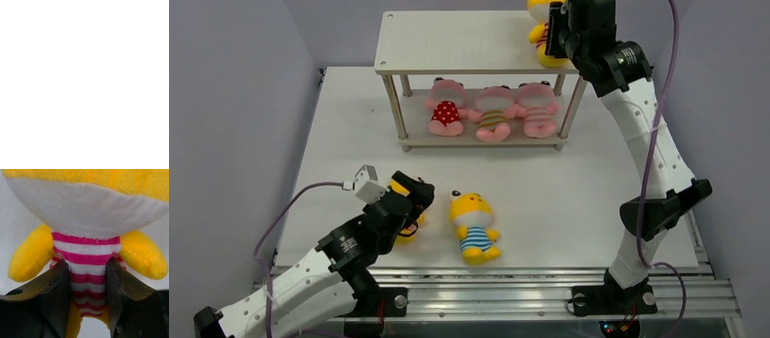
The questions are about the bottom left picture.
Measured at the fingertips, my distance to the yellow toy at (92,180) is 3.1 inches.
